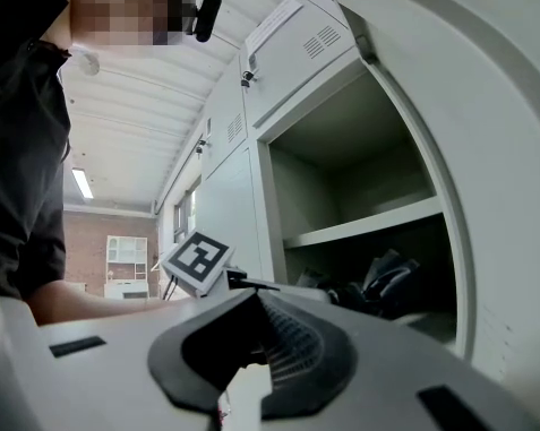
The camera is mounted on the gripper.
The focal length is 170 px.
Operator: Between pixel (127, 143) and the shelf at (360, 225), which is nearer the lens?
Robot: the shelf at (360, 225)
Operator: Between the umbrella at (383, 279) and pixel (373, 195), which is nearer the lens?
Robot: the umbrella at (383, 279)
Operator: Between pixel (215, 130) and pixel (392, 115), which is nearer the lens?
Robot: pixel (392, 115)
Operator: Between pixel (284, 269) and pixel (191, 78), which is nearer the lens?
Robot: pixel (284, 269)
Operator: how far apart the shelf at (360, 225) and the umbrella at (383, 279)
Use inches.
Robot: approx. 3.4 inches
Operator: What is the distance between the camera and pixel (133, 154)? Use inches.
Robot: approx. 90.3 inches
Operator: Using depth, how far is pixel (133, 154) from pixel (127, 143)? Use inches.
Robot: approx. 11.7 inches
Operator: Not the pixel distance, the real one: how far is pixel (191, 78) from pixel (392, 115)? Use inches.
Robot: approx. 78.3 inches
